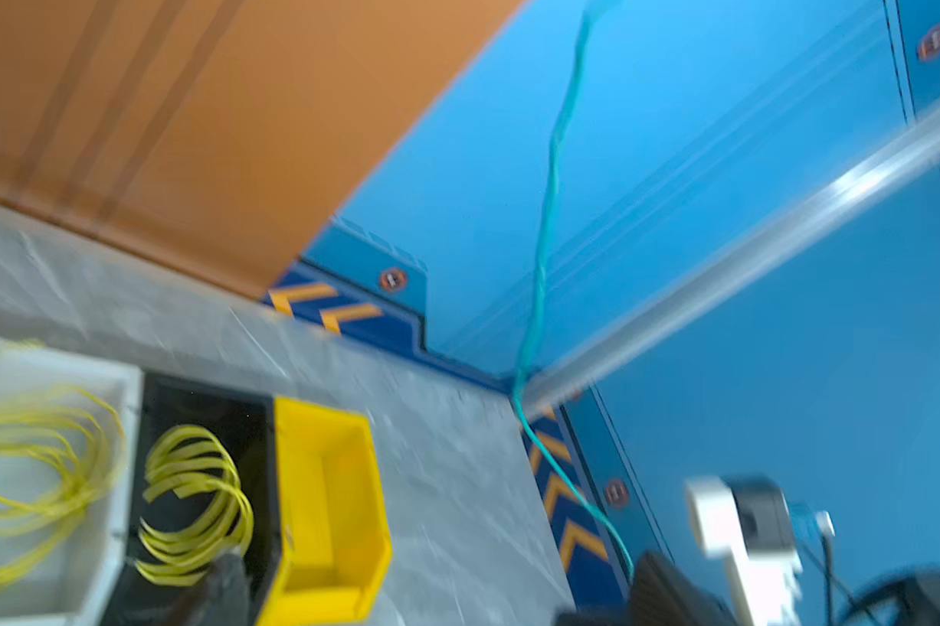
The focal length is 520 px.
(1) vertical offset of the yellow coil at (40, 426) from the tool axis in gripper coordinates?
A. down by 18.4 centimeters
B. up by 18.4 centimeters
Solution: A.
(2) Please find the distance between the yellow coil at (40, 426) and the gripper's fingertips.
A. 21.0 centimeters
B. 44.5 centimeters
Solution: B.
